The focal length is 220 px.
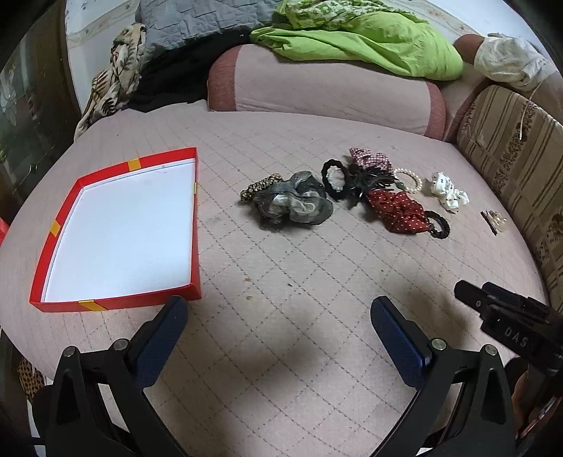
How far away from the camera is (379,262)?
242mm

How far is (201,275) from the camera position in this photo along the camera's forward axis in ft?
0.71

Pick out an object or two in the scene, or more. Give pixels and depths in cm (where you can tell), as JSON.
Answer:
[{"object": "grey scrunchie", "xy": [293, 202], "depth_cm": 22.2}, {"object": "empty red box", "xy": [116, 225], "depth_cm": 24.1}, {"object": "red dotted scrunchie", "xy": [395, 208], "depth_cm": 26.6}, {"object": "green cloth", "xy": [358, 46]}, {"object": "pink bolster", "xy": [316, 88], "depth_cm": 50.5}]

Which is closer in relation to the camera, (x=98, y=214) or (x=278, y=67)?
(x=98, y=214)

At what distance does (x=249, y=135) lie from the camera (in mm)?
421

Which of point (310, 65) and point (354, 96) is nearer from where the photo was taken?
point (310, 65)

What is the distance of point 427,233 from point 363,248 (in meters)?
0.13

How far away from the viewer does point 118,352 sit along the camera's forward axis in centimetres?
5.5

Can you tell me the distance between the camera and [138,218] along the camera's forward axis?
25.1 centimetres

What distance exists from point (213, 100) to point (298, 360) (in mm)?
688

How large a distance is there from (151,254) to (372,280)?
0.25 metres

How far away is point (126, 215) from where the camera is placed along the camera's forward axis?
0.832 ft

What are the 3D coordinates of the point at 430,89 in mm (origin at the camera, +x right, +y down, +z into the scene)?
(514, -499, 476)

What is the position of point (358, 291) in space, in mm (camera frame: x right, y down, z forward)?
(83, 61, 215)

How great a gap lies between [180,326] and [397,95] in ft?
2.44

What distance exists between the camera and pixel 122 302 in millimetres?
166

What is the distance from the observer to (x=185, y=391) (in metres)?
0.14

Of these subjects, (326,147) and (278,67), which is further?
(278,67)
